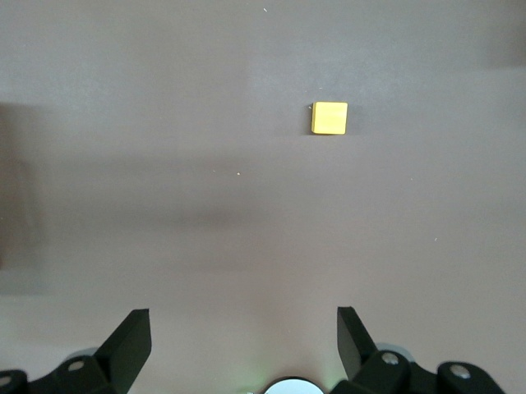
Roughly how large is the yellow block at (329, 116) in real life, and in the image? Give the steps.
Physical size ≈ 5.1 cm
Edge pixels: (328, 134), (330, 102)
Apparent size = sqrt((330 - 328)^2 + (134 - 102)^2) = 32 px
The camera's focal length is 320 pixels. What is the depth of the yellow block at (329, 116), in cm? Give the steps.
Distance from the camera = focal length * physical size / apparent size = 320 * 5.1 / 32 = 51.0 cm
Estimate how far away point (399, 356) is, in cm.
10.5
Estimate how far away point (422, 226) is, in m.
0.596
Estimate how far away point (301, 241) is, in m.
0.616
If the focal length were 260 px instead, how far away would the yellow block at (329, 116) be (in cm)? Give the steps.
Distance from the camera = focal length * physical size / apparent size = 260 * 5.1 / 32 = 41.4 cm
